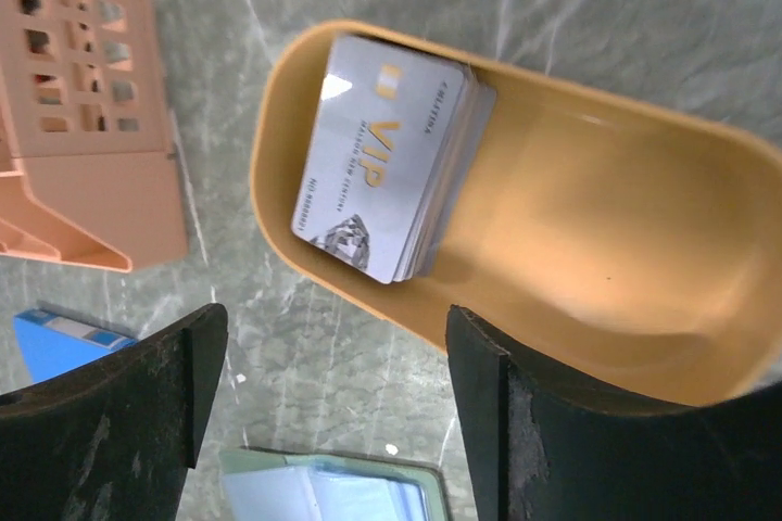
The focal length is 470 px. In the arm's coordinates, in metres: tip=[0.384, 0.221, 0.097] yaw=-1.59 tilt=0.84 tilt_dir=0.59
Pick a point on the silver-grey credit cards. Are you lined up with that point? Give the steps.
Silver-grey credit cards: at (385, 152)
Where the gripper would land if lowered straight down: (420, 275)
Error right in the picture ≈ -0.009 m
Error up in the picture ≈ 0.051 m
Picture right, in the arm's axes = (cos(yaw), sin(yaw)) = (cos(-1.59), sin(-1.59)) = (-0.019, -1.000)
Picture up, in the arm's axes = (-sin(yaw), cos(yaw)) = (1.000, -0.019)
Move = error right * picture right + error up * picture up = -0.009 * (-0.019, -1.000) + 0.051 * (1.000, -0.019) = (0.051, 0.008) m
New position = tip + move = (0.384, 0.221) + (0.051, 0.008) = (0.435, 0.229) m
Distance to move = sqrt(0.051^2 + 0.008^2) = 0.052 m
Lined up (within 0.02 m)? 0.052 >= 0.02, so no
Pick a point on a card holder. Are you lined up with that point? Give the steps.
Card holder: at (580, 217)
Where the gripper would land if lowered straight down: (420, 275)
Error right in the picture ≈ 0.058 m
Error up in the picture ≈ 0.026 m
Picture right, in the arm's axes = (cos(yaw), sin(yaw)) = (cos(-1.59), sin(-1.59)) = (-0.019, -1.000)
Picture up, in the arm's axes = (-sin(yaw), cos(yaw)) = (1.000, -0.019)
Move = error right * picture right + error up * picture up = 0.058 * (-0.019, -1.000) + 0.026 * (1.000, -0.019) = (0.025, -0.058) m
New position = tip + move = (0.384, 0.221) + (0.025, -0.058) = (0.409, 0.163) m
Distance to move = sqrt(0.025^2 + (-0.058)^2) = 0.063 m
Lined up (within 0.02 m)? 0.063 >= 0.02, so no
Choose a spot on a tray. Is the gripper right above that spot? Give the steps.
Tray: at (634, 370)
Where the gripper would land if lowered straight down: (420, 275)
Error right in the picture ≈ 0.083 m
Error up in the picture ≈ -0.030 m
Picture right, in the arm's axes = (cos(yaw), sin(yaw)) = (cos(-1.59), sin(-1.59)) = (-0.019, -1.000)
Picture up, in the arm's axes = (-sin(yaw), cos(yaw)) = (1.000, -0.019)
Move = error right * picture right + error up * picture up = 0.083 * (-0.019, -1.000) + (-0.030) * (1.000, -0.019) = (-0.032, -0.082) m
New position = tip + move = (0.384, 0.221) + (-0.032, -0.082) = (0.352, 0.139) m
Distance to move = sqrt((-0.032)^2 + (-0.082)^2) = 0.088 m
Lined up (within 0.02 m)? 0.088 >= 0.02, so no
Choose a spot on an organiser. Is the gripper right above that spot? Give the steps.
Organiser: at (48, 141)
Where the gripper would land if lowered straight down: (420, 275)
Error right in the picture ≈ -0.175 m
Error up in the picture ≈ 0.058 m
Picture right, in the arm's axes = (cos(yaw), sin(yaw)) = (cos(-1.59), sin(-1.59)) = (-0.019, -1.000)
Picture up, in the arm's axes = (-sin(yaw), cos(yaw)) = (1.000, -0.019)
Move = error right * picture right + error up * picture up = -0.175 * (-0.019, -1.000) + 0.058 * (1.000, -0.019) = (0.061, 0.174) m
New position = tip + move = (0.384, 0.221) + (0.061, 0.174) = (0.445, 0.395) m
Distance to move = sqrt(0.061^2 + 0.174^2) = 0.184 m
Lined up (within 0.02 m)? 0.184 >= 0.02, so no
